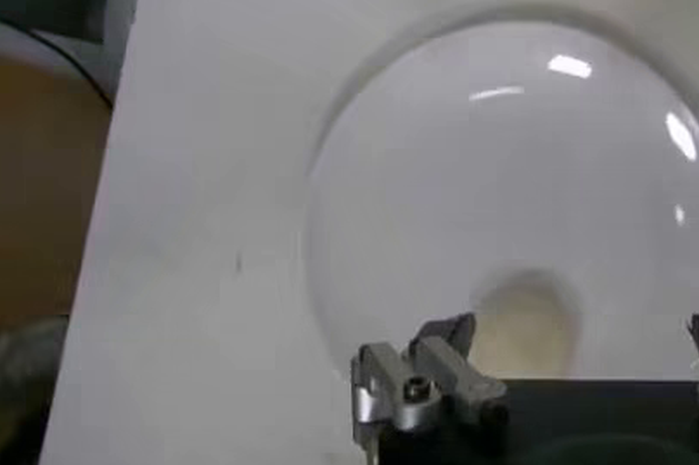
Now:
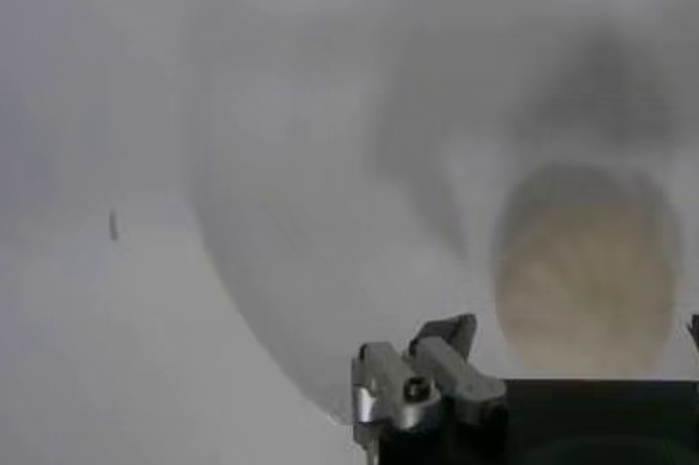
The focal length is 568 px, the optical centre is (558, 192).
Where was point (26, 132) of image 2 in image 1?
[194, 201]
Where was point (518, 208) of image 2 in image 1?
[484, 288]
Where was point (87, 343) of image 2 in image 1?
[203, 335]
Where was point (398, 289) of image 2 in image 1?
[403, 328]
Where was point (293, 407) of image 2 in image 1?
[324, 392]
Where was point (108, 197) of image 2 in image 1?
[235, 247]
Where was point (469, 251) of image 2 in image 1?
[451, 310]
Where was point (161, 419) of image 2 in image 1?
[240, 389]
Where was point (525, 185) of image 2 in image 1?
[490, 275]
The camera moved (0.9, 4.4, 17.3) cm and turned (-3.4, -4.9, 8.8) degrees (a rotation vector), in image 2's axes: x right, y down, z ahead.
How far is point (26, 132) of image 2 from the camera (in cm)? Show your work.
Same point in image 1: (194, 201)
Lens distortion: small
With the camera's turn undone = (194, 201) rotated by (3.4, 4.9, -8.8) degrees = (262, 217)
Parallax in x = 262 - 26 = 236 px
Pixels from centre = 262 - 558 = -296 px
Depth = (focal length × move right - pixels from centre × move ahead) / parallax = (568 × 0.9 - (-296) × 17.3) / 236 = (511.2 - (-5120.8)) / 236 = 5632 / 236 = 23.9 cm
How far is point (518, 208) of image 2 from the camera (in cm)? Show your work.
Same point in image 1: (484, 288)
Lens distortion: small
With the camera's turn undone = (484, 288) rotated by (3.4, 4.9, -8.8) degrees = (546, 260)
Parallax in y = 260 - 208 = 52 px
Pixels from centre = 260 - 192 = 68 px
Depth = (focal length × move down - pixels from centre × move ahead) / parallax = (568 × 4.4 - 68 × 17.3) / 52 = (2499.2 - 1176.4) / 52 = 1322.8 / 52 = 25.4 cm
